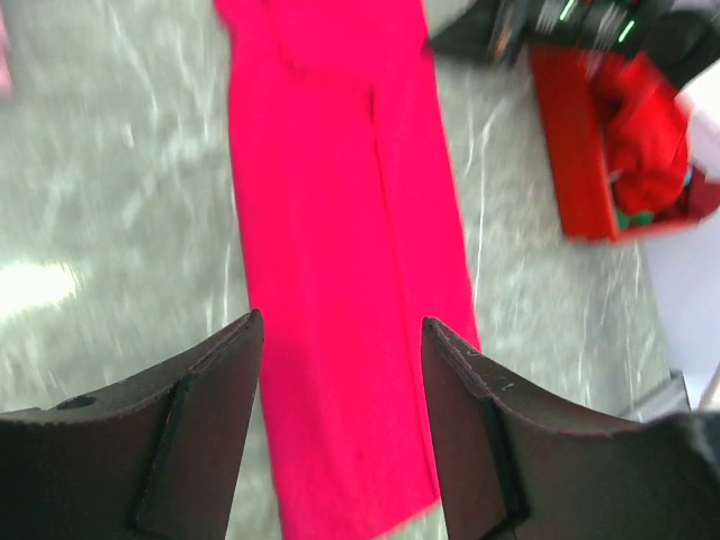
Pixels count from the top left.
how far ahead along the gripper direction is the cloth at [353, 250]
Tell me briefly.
Roughly 0.201 m ahead of the tips.
